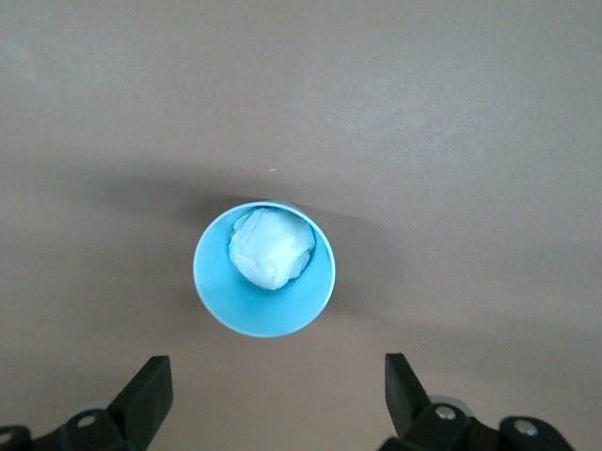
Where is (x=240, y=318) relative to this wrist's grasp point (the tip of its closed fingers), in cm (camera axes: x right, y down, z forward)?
(-2.8, -0.3, 6.0)

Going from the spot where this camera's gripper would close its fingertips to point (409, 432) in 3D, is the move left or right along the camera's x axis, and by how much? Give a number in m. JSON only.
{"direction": "right", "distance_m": 0.039}

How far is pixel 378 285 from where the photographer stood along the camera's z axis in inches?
10.87

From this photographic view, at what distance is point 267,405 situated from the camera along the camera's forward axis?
30.2 centimetres

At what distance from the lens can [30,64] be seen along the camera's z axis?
0.256 meters

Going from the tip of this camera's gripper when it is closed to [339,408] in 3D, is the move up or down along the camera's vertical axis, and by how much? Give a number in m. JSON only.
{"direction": "down", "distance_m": 0.090}

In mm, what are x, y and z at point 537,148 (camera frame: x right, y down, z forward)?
(163, -54, 251)

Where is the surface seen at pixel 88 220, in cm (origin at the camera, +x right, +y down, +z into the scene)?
(-16.4, -0.5, 27.7)

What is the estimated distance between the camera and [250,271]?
0.246 m

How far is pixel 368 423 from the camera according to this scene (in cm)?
30.1

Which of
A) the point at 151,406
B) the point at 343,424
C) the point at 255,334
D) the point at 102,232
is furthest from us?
the point at 343,424

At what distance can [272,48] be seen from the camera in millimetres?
247

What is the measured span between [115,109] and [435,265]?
26.0 centimetres

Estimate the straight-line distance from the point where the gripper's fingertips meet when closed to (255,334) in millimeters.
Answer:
52

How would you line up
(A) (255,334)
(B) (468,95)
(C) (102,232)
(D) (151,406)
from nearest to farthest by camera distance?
(D) (151,406), (A) (255,334), (B) (468,95), (C) (102,232)

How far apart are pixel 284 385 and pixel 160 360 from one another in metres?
0.179

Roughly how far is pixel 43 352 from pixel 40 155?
0.538 ft

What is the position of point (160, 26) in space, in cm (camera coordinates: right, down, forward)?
(-9.8, -13.7, 24.7)

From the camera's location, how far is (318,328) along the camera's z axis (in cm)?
28.6

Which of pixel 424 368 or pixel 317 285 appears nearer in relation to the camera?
pixel 317 285

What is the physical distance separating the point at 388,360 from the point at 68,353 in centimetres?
28.5

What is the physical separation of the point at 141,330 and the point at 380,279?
19.5 cm

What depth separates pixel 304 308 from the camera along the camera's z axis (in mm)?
219

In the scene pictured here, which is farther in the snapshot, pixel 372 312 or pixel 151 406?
pixel 372 312

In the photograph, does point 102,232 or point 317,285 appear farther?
point 102,232

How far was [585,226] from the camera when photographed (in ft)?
0.853

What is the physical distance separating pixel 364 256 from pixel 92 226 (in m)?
0.209
